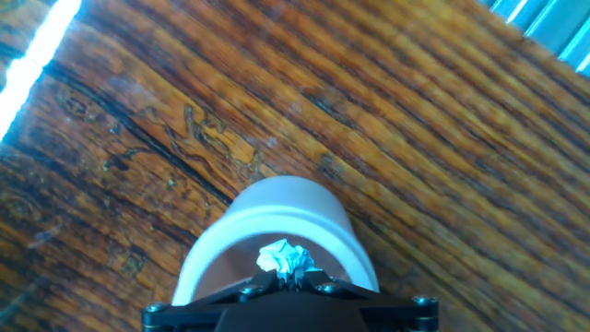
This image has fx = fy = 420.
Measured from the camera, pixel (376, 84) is 387 millimetres away.
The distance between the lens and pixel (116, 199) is 411 millimetres.
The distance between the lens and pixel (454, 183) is 399 millimetres.
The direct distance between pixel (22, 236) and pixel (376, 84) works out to 380 millimetres.
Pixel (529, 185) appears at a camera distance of 398 millimetres.
